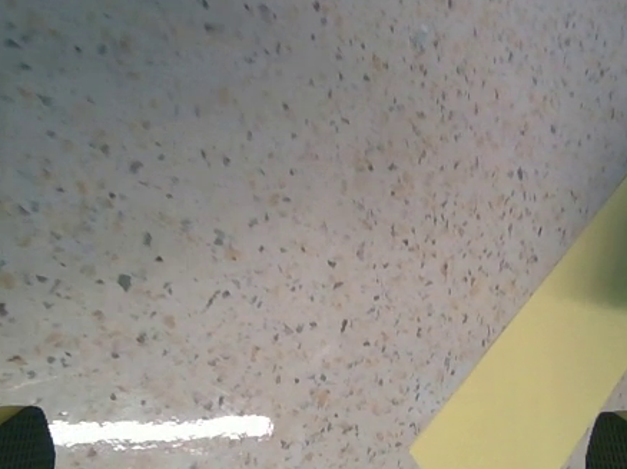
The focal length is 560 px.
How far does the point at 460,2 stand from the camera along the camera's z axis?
187mm

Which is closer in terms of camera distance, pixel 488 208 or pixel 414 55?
pixel 414 55

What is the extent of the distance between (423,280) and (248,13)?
4.21 inches

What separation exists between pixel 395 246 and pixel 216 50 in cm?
8.6

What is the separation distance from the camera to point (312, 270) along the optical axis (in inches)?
6.72

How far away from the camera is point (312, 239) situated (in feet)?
0.554

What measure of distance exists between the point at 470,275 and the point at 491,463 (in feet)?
0.296

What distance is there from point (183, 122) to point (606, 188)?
0.205m

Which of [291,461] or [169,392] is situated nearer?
[169,392]

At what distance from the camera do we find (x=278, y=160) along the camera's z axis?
0.158 metres

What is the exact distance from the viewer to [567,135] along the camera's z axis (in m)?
0.233

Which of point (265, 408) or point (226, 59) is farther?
point (265, 408)

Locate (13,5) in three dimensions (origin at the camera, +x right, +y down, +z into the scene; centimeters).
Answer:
(-6.3, -4.8, 11.6)

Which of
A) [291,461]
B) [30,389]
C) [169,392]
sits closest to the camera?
[30,389]

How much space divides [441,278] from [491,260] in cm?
2.8

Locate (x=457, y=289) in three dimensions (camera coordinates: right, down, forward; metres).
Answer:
(0.054, 0.021, 0.209)

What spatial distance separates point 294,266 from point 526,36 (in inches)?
5.02

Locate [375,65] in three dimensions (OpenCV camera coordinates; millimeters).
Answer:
(19, -52, 171)

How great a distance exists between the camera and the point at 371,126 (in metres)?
0.174

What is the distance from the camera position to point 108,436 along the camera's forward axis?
0.143 metres

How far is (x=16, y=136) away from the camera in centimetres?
12.0

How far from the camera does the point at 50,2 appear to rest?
0.120 meters

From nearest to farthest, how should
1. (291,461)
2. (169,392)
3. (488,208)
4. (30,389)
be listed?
(30,389) → (169,392) → (291,461) → (488,208)
